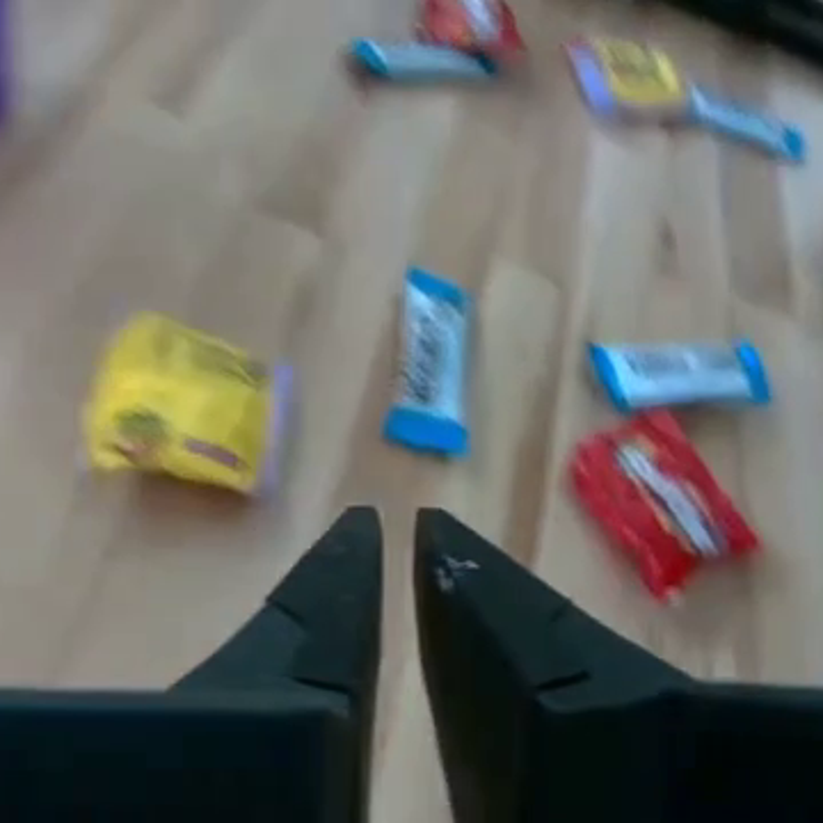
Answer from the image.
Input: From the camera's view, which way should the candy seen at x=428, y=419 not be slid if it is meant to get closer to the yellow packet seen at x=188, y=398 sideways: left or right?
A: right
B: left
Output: A
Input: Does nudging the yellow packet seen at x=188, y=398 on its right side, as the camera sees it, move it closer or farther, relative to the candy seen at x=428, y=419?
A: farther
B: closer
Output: A
